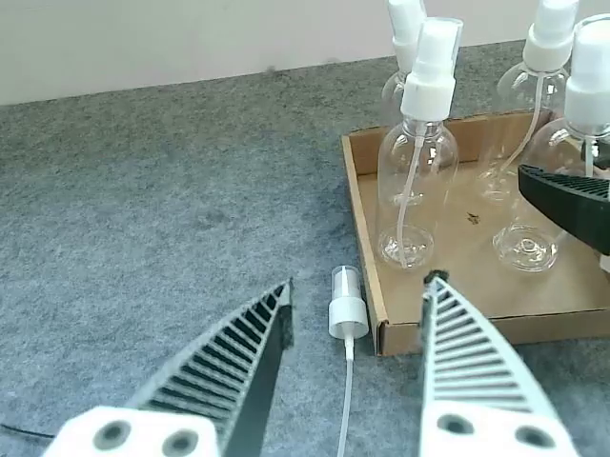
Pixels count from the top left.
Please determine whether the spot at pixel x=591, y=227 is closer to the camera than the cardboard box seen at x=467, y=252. Yes
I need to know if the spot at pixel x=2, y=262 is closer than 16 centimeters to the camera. No
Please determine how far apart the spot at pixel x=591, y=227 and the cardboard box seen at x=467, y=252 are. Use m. 0.104 meters
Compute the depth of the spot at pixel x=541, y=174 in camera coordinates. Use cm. 20.4 centimeters
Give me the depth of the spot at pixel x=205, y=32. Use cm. 42.3 centimeters
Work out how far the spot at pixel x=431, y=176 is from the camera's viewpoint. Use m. 0.226 meters
